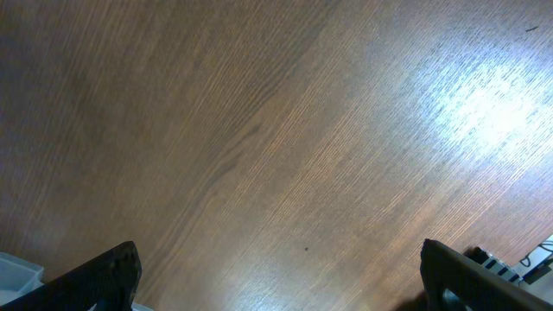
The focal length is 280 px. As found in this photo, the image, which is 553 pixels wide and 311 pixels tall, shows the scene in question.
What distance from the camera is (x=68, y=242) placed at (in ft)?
1.200

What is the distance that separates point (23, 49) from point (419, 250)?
0.503 metres

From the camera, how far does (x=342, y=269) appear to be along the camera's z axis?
36.7 cm

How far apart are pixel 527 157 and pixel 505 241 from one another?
111mm

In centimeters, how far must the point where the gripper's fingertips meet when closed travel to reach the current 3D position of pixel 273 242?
27.3

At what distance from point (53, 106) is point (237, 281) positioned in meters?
0.305

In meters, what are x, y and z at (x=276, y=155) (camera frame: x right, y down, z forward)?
(0.003, 0.002, 0.317)

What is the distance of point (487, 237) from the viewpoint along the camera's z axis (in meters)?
0.345

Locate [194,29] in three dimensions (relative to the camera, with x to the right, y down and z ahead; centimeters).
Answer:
(-7.8, -12.3, 27.5)

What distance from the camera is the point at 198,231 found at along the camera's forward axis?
0.354m

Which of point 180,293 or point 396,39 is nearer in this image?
point 396,39

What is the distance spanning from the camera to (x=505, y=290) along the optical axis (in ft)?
0.204

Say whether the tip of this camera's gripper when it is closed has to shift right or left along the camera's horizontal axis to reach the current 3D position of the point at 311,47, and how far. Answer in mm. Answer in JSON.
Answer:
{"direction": "right", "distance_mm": 37}

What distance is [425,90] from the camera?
28.8 centimetres

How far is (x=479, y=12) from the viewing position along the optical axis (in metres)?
0.263

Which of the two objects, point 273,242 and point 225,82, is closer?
point 225,82

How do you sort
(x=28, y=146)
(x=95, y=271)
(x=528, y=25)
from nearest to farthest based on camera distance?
(x=95, y=271) → (x=528, y=25) → (x=28, y=146)

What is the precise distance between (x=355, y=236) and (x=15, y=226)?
43.6 centimetres

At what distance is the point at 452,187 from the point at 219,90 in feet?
0.942

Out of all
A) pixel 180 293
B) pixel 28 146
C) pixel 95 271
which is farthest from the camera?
pixel 180 293

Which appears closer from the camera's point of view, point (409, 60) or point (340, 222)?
point (409, 60)

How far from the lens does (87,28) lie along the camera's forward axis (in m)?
0.278

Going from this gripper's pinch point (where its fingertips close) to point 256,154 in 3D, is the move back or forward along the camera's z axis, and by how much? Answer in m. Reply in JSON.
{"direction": "forward", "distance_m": 0.222}

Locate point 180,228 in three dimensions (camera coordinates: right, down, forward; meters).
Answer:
(-0.119, 0.094, 0.354)

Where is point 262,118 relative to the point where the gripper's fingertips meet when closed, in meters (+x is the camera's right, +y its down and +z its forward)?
(-0.012, -0.073, 0.209)

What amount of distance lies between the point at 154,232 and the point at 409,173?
1.049ft

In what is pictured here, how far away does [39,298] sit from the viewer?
0.205 feet
